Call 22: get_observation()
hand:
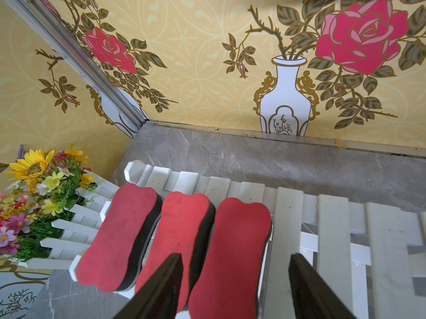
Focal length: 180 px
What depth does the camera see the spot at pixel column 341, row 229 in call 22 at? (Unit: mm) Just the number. 112
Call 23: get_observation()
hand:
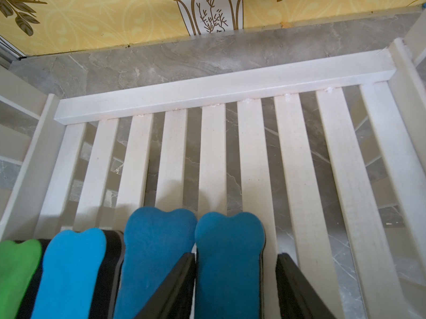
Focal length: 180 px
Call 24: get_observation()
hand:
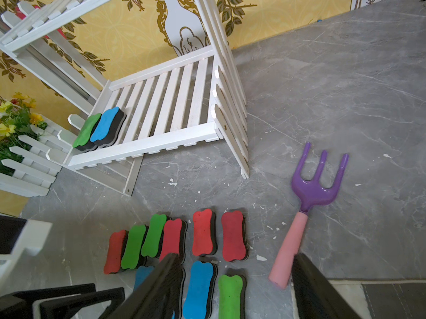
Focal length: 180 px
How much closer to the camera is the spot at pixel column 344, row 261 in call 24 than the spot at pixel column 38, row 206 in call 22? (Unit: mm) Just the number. 168
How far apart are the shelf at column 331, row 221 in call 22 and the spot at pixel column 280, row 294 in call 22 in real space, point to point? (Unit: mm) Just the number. 56
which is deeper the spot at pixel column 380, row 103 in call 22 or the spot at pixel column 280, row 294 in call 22 spot at pixel column 380, row 103 in call 22
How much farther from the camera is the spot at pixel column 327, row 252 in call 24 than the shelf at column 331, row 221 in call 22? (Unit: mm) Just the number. 121
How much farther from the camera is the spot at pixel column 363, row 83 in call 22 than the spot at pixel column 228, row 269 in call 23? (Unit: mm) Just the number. 232
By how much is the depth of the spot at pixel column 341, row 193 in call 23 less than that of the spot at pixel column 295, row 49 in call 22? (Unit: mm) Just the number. 215
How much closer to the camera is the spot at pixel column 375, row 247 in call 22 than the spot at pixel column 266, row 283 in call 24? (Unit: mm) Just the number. 149
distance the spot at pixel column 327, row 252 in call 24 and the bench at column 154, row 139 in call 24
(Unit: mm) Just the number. 288
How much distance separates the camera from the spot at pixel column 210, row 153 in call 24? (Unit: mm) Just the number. 404
